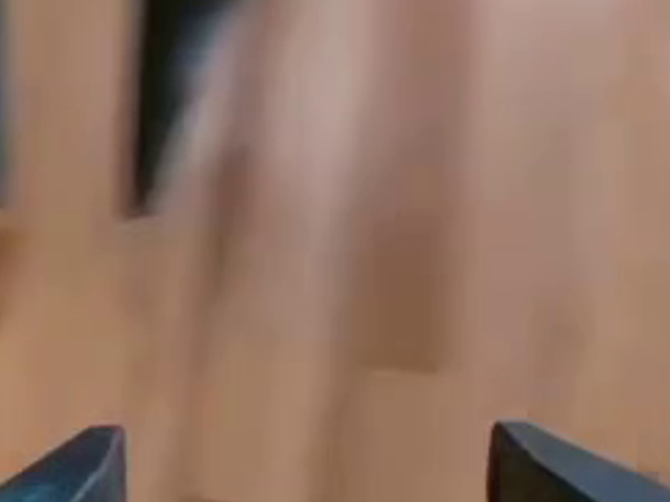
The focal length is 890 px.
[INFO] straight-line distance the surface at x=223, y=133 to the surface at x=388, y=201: 2.4 in
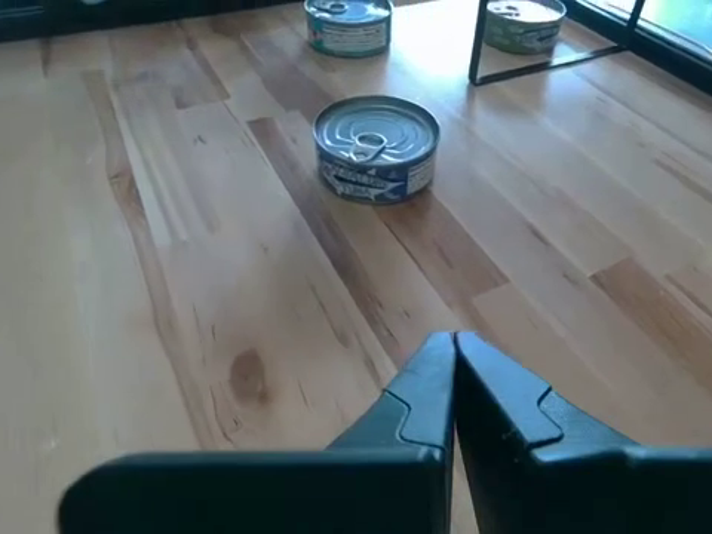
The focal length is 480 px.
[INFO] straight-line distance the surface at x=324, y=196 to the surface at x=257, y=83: 6.6 in
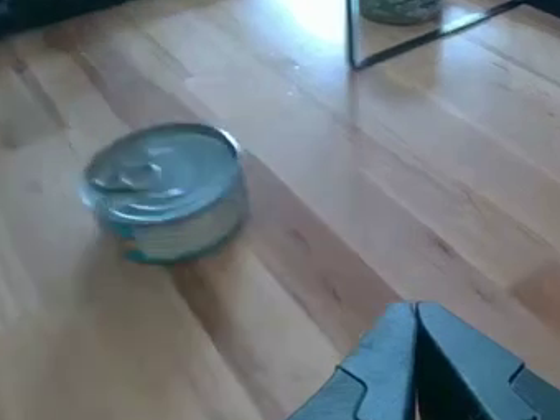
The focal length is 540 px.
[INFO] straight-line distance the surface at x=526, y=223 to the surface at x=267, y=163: 6.5 in
